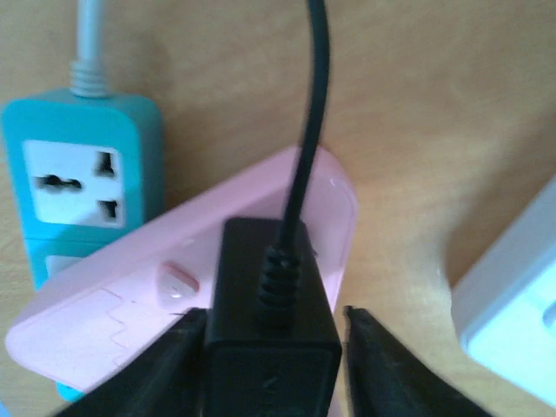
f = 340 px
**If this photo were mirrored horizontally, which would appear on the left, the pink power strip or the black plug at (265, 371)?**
the black plug

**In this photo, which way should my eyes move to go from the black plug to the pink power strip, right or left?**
left

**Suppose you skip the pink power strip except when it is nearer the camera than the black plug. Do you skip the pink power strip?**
yes

